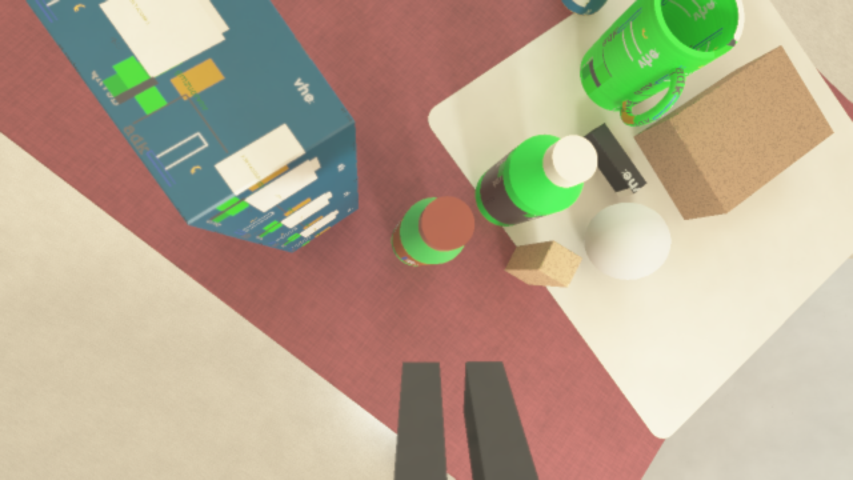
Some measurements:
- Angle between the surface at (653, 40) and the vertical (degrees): 0
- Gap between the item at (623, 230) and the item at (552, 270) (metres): 0.032
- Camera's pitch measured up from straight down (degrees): 11
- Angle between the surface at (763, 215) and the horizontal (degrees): 0
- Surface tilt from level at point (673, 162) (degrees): 90
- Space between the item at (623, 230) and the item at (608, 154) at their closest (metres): 0.017
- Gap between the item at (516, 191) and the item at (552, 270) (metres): 0.019
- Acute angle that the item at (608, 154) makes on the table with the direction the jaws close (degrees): 53
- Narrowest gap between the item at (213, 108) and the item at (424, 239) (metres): 0.035
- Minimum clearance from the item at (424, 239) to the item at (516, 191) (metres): 0.043
